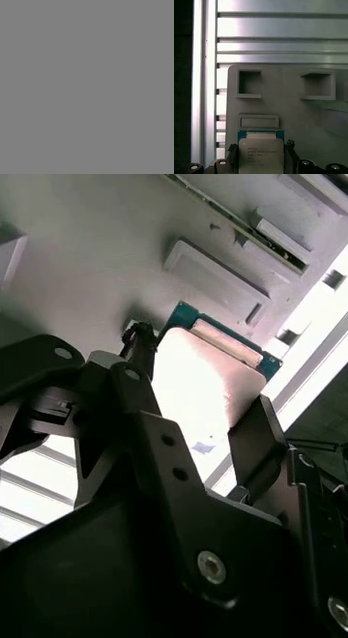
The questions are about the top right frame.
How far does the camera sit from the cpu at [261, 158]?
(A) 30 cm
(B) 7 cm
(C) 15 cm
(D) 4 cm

(C) 15 cm

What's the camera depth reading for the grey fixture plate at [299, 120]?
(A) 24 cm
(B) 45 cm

(A) 24 cm

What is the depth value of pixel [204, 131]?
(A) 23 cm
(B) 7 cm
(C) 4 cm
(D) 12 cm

(A) 23 cm

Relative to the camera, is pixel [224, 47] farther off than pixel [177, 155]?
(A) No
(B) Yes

(A) No

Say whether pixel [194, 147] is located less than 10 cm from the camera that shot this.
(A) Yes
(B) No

(B) No

